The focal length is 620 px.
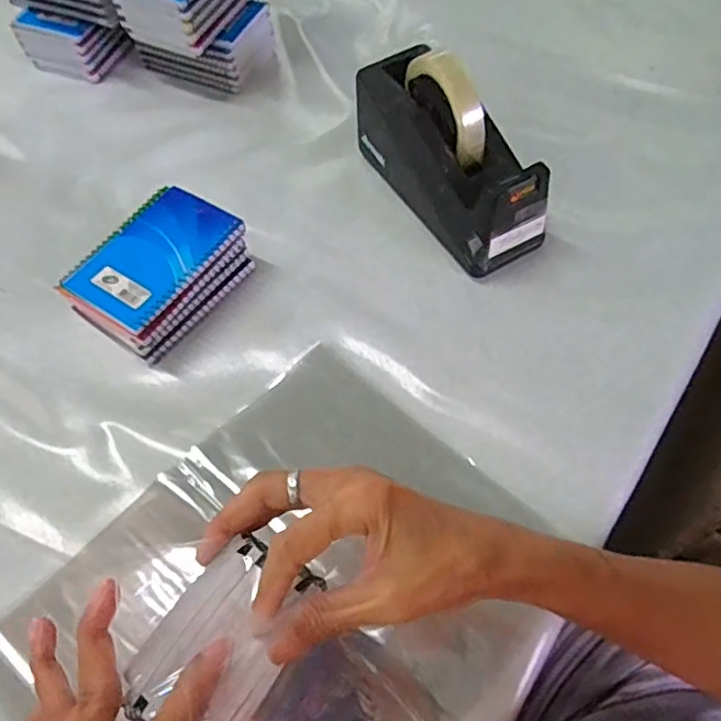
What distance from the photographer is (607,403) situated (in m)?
0.48

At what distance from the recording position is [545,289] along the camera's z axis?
1.790ft

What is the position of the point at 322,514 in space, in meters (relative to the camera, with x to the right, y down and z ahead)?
(-0.017, 0.068, 0.273)

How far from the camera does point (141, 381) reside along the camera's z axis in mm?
502

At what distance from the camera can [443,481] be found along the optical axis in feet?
1.51

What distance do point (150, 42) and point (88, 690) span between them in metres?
0.62

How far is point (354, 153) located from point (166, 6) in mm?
229

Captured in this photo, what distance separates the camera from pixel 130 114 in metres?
0.69

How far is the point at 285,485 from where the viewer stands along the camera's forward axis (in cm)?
29.7

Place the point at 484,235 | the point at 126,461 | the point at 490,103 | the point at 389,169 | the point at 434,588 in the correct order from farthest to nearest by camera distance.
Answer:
the point at 490,103, the point at 389,169, the point at 484,235, the point at 126,461, the point at 434,588

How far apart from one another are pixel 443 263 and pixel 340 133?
194mm

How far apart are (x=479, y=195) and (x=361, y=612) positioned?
0.35m

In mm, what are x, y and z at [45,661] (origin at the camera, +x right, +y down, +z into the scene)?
(-148, 142, 287)

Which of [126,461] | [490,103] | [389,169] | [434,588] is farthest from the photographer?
[490,103]

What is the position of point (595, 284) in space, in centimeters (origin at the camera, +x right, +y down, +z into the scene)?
(20.2, -6.6, 53.7)

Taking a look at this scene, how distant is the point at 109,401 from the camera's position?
488mm

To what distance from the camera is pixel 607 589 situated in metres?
0.30

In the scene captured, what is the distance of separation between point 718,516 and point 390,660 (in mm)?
361

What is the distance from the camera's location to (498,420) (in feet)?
1.56

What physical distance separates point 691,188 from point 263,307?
1.345 ft

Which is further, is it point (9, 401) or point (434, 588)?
point (9, 401)

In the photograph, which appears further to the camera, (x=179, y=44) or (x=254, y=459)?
(x=179, y=44)

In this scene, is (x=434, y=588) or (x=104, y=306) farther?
(x=104, y=306)
